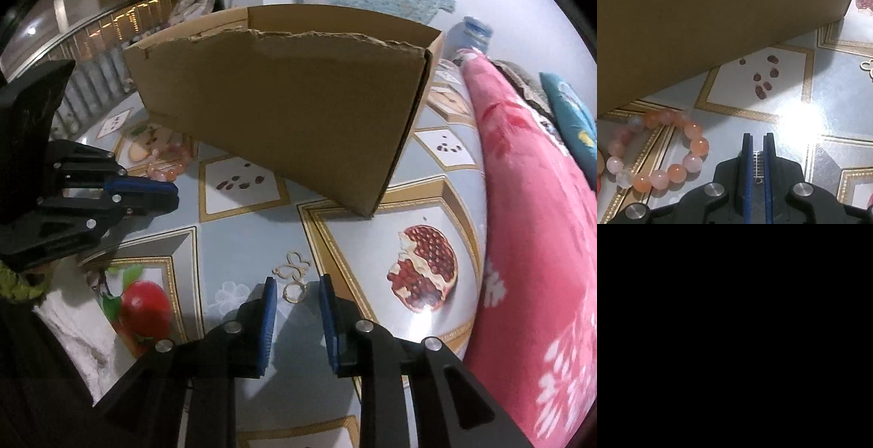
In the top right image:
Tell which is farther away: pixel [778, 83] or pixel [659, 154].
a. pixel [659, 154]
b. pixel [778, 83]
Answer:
b
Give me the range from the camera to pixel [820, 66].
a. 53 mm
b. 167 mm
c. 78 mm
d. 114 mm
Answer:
b
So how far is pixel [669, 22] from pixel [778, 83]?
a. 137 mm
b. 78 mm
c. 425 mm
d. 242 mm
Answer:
b
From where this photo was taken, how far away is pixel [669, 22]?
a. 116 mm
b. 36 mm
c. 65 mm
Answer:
a
